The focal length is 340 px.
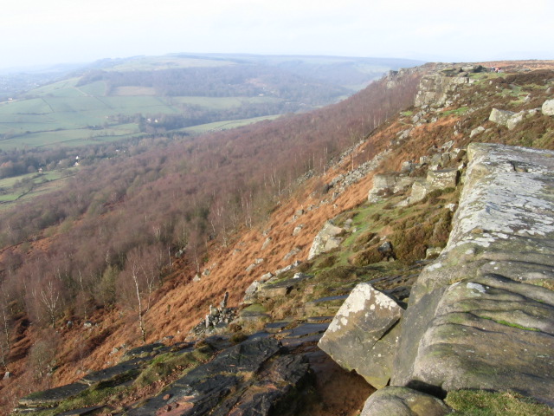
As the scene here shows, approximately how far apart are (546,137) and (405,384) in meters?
29.6

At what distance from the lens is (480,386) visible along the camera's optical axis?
5531 millimetres

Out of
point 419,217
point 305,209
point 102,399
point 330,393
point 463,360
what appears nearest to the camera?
point 463,360

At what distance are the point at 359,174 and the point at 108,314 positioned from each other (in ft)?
155

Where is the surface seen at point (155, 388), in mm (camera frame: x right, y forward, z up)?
(-3703, 10320, -5495)

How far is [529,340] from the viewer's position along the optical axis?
20.6 ft

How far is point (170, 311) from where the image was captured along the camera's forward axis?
4344 cm

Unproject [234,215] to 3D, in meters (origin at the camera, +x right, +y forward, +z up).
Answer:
(-9.73, 76.94, -1.67)

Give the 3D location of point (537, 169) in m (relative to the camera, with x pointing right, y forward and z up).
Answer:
(11.87, 15.42, 1.75)

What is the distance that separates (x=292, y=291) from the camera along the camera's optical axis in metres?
19.5

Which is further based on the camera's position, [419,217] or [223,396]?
[419,217]

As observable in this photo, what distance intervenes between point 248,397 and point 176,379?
295 centimetres

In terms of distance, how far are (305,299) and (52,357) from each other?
42.2 metres

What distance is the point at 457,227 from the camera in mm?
11305

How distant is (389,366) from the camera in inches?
334

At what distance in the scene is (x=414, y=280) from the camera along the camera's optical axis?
14.0 metres

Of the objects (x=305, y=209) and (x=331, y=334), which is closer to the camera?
(x=331, y=334)

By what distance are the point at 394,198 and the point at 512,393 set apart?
2765 cm

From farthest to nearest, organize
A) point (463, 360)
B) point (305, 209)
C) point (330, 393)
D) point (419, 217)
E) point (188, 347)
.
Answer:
point (305, 209)
point (419, 217)
point (188, 347)
point (330, 393)
point (463, 360)

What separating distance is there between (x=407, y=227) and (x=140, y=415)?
715 inches

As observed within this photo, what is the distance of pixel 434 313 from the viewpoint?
767cm

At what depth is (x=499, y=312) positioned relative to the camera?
22.9ft

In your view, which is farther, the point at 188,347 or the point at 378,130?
the point at 378,130
